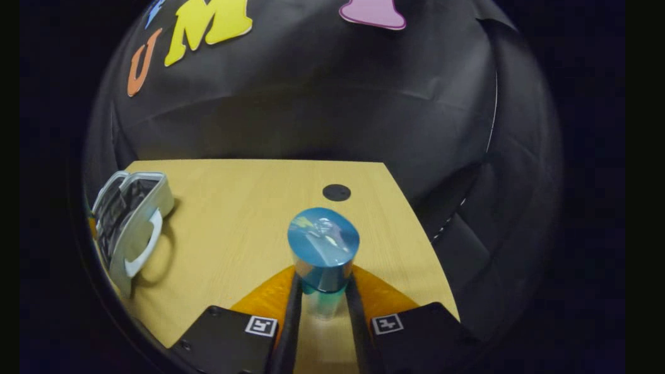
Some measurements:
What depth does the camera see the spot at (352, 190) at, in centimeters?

Estimated at 45.9 cm.

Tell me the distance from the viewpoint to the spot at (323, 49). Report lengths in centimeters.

Maybe 42.3 cm.

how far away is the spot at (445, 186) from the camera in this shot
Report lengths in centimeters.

The camera is 69.4 cm from the spot at (445, 186).

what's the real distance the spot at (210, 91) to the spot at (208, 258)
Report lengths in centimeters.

It's about 52.0 cm.

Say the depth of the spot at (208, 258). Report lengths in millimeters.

I'd estimate 260 mm.

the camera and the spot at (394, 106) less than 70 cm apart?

Yes.

